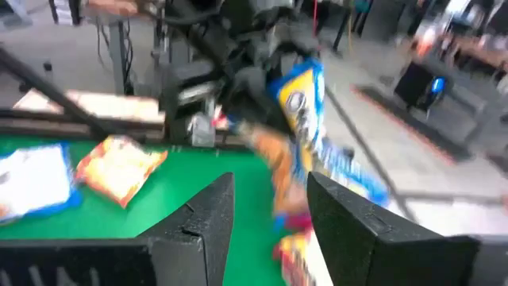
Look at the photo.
Measured sideways from the fingers, the position of the noodle packet at (115, 169) is 245 millimetres to the left.
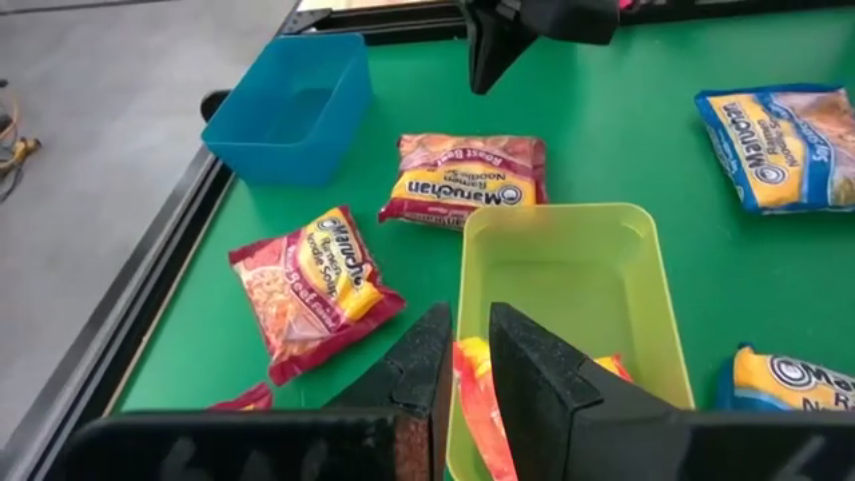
Measured sideways from the fingers, the position of the yellow bin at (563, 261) is 94 millimetres to the right.
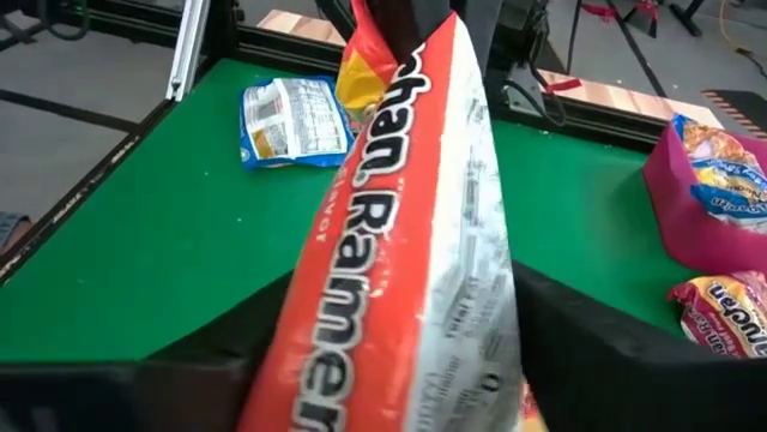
Measured sideways from the fingers, the position of the pink bin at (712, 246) is 304 millimetres to the right.
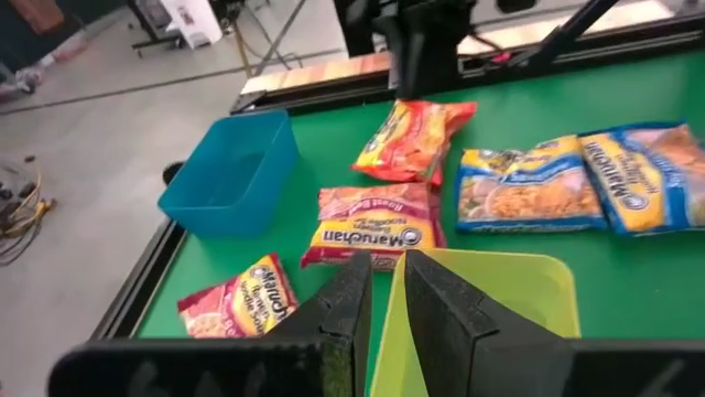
Measured sideways from the fingers, the position of the yellow bin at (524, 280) is 125 millimetres to the right.
